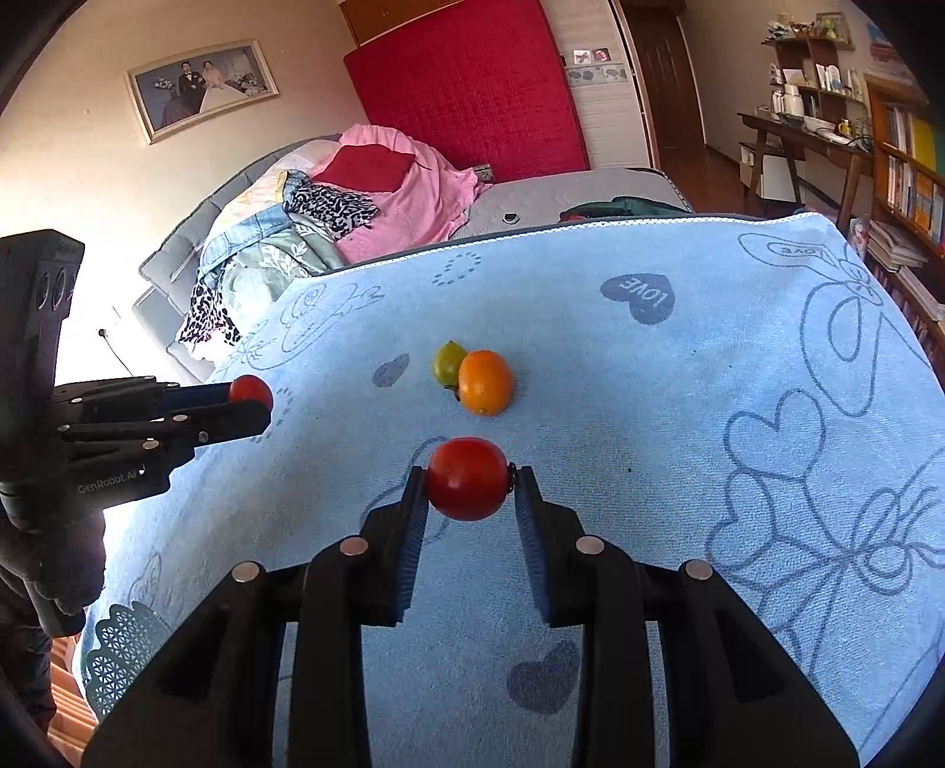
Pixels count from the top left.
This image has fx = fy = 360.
Set the gripper width for the orange fruit at (x=487, y=382): how wide is it? In cm, please.
3.4 centimetres.
Set the gripper width for the small red tomato at (x=467, y=473): how wide is it? In cm, please.
2.7 centimetres.
What's the range from the camera to the small red tomato at (x=467, y=473)? In cm, please.
11.1 centimetres.
Tell me the distance from the camera to the orange fruit at (x=487, y=382). In cm, please.
21.9 centimetres.
distance camera the green fruit at (x=447, y=358)
In cm, please.
24.9 centimetres.
